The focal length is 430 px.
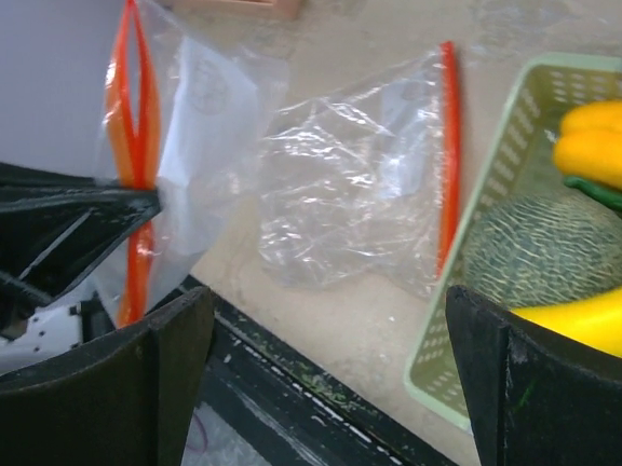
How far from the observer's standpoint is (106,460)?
0.080 m

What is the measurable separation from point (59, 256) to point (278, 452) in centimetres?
40.2

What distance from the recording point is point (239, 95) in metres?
0.221

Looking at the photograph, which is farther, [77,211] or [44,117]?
[44,117]

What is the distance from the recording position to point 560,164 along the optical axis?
33.1 cm

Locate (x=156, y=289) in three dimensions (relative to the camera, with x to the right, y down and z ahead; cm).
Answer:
(-9.6, 3.5, 26.5)

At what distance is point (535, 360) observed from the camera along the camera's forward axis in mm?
81

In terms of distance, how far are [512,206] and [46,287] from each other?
0.299 metres

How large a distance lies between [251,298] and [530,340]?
1.683 ft

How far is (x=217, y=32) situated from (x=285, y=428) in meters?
0.584

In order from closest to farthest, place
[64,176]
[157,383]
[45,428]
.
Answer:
[45,428] → [157,383] → [64,176]

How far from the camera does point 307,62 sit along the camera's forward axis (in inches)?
22.00

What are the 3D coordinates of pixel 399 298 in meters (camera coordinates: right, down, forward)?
(0.096, 0.071, 0.454)

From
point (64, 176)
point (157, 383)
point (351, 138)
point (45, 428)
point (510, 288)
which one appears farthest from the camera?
point (351, 138)

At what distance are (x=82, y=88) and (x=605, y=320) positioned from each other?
794 mm

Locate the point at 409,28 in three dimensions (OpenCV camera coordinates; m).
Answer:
(0.111, -0.230, 0.476)

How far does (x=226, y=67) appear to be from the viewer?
0.215 metres

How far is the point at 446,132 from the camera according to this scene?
0.433m

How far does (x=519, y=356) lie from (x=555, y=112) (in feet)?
1.188

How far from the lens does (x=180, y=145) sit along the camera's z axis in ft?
0.685

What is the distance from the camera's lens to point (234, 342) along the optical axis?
58.8 centimetres

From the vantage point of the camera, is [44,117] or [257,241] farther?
[44,117]

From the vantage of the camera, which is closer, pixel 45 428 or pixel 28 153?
pixel 45 428
